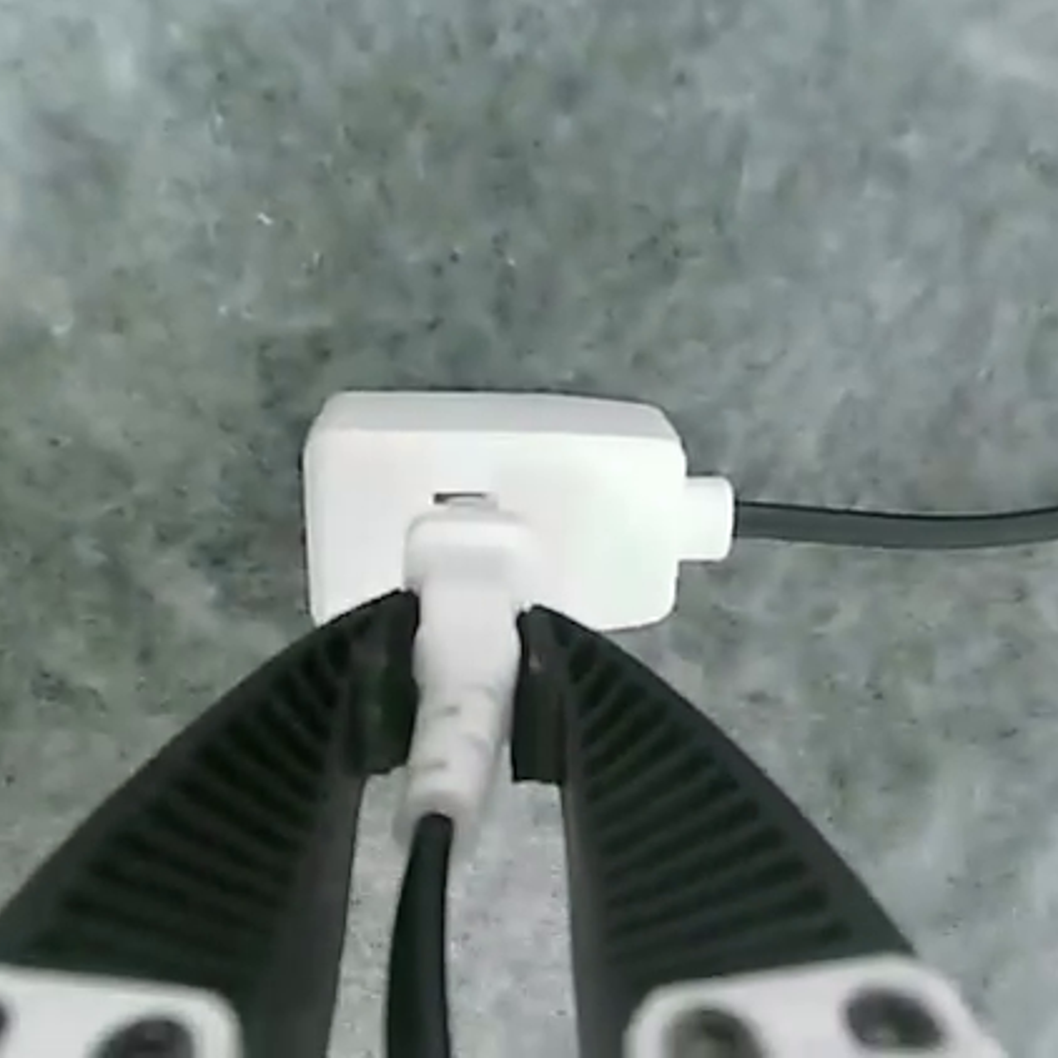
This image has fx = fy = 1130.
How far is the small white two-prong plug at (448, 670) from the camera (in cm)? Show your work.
True size ~ 1.2 cm
Opposite edges: (412, 670), (517, 672)
Size in the image = sqrt((517 - 412)**2 + (672 - 670)**2) = 105 px
Depth = focal length * true size / size in the image = 1130 * 1.2 / 105 = 12.9 cm
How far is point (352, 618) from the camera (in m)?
0.12
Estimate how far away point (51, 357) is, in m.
0.16
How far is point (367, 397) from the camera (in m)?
0.15
